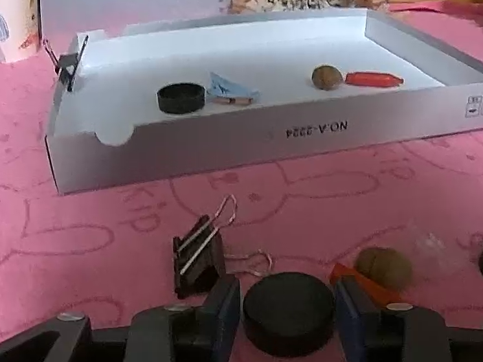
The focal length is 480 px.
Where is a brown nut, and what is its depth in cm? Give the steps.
Position in the image: (388, 268)
Edges: (360, 251), (410, 281)
Size in the image = √((410 − 360)² + (281 − 251)²) = 58 px
Real size ≈ 2.3 cm
Distance from the camera = focal length × real size ÷ size in the image = 480 × 2.3 ÷ 58 = 19.0 cm
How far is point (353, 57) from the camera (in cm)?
43.7
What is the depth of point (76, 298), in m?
0.18
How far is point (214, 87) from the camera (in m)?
0.34
